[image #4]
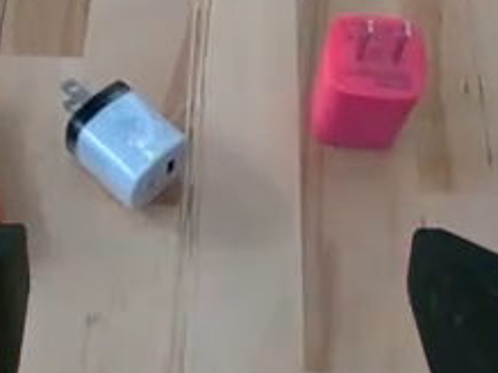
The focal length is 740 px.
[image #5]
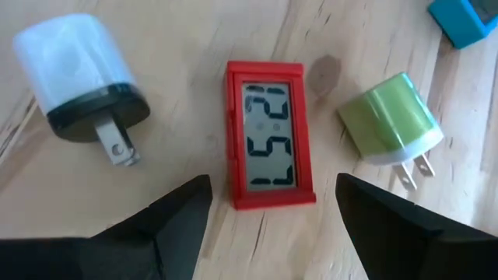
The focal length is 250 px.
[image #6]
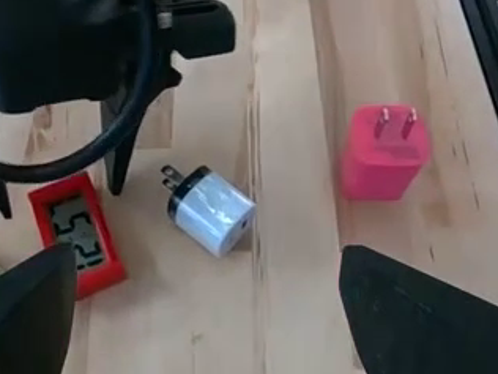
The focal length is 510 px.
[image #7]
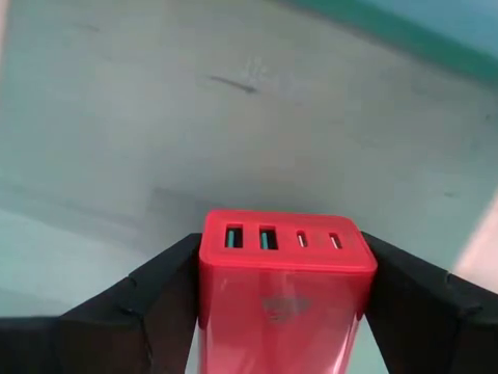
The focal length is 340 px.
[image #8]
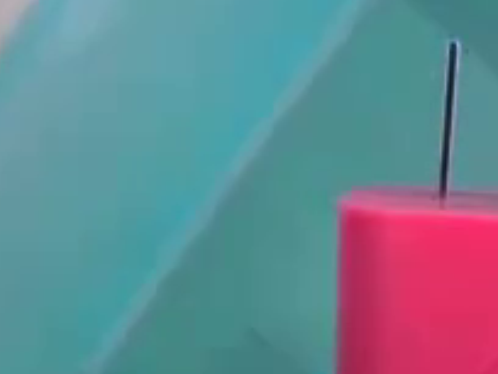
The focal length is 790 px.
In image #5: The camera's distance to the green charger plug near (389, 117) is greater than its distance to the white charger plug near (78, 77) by 26 millimeters.
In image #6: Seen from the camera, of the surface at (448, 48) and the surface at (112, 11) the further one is the surface at (448, 48).
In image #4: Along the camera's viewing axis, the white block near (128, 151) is 249 millimeters out.
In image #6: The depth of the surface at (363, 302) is 101 millimeters.
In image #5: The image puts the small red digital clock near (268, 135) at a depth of 103 millimeters.
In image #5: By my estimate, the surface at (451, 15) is 146 millimeters from the camera.
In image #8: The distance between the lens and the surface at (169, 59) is 161 millimeters.
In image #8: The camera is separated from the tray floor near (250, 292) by 155 millimeters.
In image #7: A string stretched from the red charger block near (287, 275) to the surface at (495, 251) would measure 86 millimeters.
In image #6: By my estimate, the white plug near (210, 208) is 246 millimeters from the camera.
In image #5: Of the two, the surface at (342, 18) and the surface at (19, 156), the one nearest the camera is the surface at (19, 156).
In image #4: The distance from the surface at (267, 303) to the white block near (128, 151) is 72 millimeters.
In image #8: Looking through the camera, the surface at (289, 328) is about 152 millimeters away.
